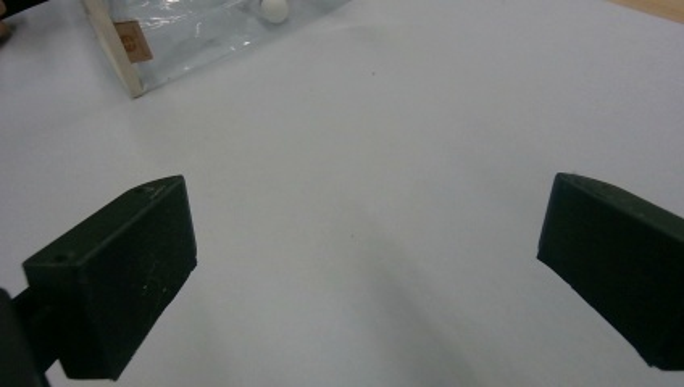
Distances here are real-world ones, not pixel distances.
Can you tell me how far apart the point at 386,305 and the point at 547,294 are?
0.248ft

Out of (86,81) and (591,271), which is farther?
(86,81)

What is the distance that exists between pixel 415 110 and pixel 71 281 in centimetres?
22.9

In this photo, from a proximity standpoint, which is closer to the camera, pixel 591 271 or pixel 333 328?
pixel 591 271

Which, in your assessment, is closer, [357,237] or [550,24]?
[357,237]

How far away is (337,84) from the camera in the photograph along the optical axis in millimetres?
278

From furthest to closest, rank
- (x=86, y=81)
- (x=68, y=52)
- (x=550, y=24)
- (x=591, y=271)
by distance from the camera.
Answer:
1. (x=68, y=52)
2. (x=86, y=81)
3. (x=550, y=24)
4. (x=591, y=271)

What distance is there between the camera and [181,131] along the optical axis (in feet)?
0.880

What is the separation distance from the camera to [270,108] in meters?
0.271

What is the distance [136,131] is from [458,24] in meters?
0.285

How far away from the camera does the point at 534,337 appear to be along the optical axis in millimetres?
153

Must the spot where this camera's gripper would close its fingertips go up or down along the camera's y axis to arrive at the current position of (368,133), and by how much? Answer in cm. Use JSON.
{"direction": "up", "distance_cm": 4.8}

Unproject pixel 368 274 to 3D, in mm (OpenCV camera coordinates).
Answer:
(14, 42, 181)

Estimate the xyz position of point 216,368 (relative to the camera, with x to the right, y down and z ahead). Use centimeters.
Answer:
(-5.8, 8.2, 16.3)

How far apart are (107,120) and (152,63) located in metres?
0.077

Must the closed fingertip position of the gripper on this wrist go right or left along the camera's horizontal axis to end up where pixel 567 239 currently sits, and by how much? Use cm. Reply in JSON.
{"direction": "right", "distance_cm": 4.4}

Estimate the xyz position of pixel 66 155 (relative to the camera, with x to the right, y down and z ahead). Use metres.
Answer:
(-0.212, -0.029, 0.268)

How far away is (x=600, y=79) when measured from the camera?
244 mm

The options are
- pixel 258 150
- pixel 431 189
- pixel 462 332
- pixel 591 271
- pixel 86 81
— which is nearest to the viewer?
pixel 591 271

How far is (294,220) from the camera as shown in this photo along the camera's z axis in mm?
207

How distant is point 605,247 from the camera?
73 mm

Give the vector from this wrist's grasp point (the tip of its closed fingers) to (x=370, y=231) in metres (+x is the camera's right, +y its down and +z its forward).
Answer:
(0.007, 0.015, 0.084)

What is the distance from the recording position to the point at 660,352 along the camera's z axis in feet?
0.215

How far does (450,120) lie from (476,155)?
35mm

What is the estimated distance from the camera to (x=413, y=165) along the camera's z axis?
220 millimetres

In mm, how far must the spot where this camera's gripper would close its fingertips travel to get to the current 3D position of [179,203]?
56

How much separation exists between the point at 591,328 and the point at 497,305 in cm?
3.9
